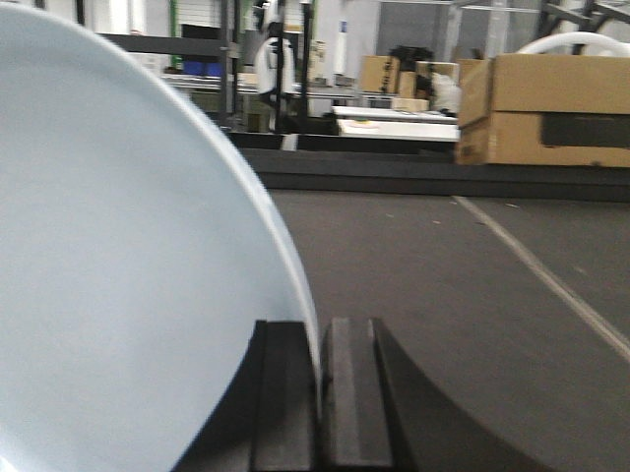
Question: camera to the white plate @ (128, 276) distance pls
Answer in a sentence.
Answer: I'd say 149 millimetres.

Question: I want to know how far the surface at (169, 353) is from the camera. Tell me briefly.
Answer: About 146 millimetres from the camera.

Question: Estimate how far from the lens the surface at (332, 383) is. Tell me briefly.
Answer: About 93 millimetres from the camera.

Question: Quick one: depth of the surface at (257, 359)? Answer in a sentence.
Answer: The depth is 96 millimetres.

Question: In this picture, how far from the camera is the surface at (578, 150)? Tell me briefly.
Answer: 1114 millimetres or so.

